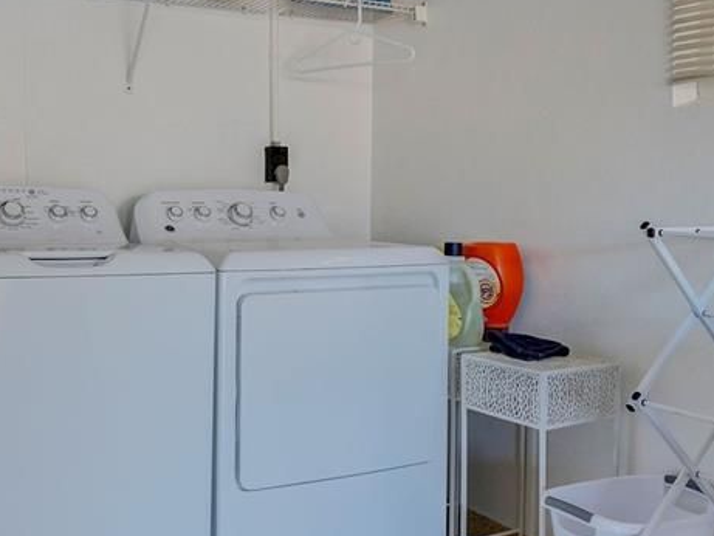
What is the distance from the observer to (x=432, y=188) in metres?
2.91

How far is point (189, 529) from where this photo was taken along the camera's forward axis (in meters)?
1.97

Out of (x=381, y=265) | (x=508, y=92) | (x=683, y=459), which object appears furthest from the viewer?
(x=508, y=92)

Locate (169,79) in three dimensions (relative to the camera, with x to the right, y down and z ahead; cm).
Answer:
(-60, -60, 270)

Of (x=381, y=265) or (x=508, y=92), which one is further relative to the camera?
(x=508, y=92)

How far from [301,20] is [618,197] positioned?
1294mm

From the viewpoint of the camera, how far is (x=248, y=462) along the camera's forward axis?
2041mm

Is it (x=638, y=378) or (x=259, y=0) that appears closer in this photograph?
(x=638, y=378)

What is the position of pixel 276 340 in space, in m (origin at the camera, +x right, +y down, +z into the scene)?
(-0.20, 0.17, 2.07)

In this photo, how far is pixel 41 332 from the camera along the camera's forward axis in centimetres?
175

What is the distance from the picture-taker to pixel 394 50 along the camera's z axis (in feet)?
10.2

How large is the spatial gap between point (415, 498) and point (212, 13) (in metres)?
1.64

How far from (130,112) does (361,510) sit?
138 cm

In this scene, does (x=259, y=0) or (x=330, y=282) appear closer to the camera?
(x=330, y=282)

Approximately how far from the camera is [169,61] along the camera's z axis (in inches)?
106

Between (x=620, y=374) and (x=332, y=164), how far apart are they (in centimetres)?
127

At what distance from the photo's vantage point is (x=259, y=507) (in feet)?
6.77

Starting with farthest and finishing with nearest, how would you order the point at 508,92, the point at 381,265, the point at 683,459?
the point at 508,92, the point at 381,265, the point at 683,459

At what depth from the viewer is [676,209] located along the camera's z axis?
7.15 ft

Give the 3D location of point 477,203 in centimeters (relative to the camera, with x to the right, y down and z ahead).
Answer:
(37, -20, 274)

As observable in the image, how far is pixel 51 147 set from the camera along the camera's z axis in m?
2.47

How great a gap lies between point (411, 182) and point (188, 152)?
0.78m

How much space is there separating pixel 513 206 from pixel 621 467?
2.59 feet
